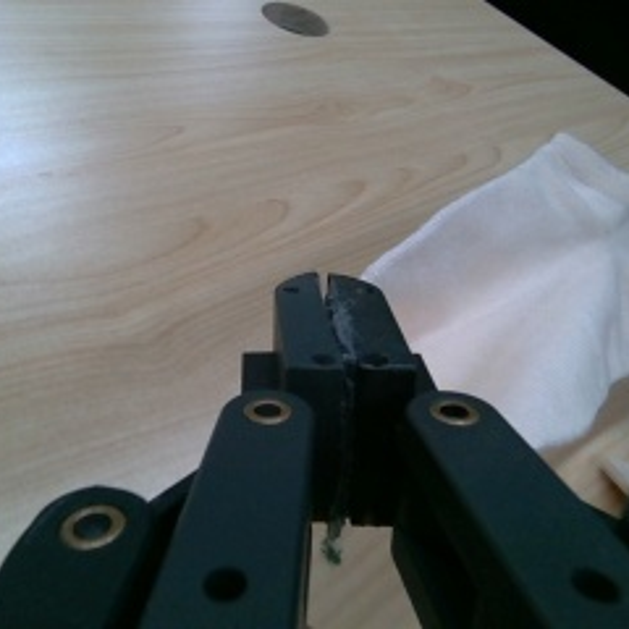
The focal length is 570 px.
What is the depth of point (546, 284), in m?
0.18
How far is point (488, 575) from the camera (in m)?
0.05
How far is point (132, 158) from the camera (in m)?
0.25
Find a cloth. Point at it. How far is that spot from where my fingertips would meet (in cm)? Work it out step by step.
Where the fingertips would meet: at (315, 352), depth ~ 11.4 cm
Cloth: at (528, 284), depth ~ 18.6 cm
Ahead = object depth - fingertip depth = 18.6 - 11.4 = 7.2 cm
Right of the fingertips ~ 7.6 cm
Down from the fingertips ~ -1.7 cm
Distance = sqrt(ahead**2 + right**2 + down**2) = sqrt(7.2**2 + 7.6**2 + (-1.7)**2) = 10.6 cm
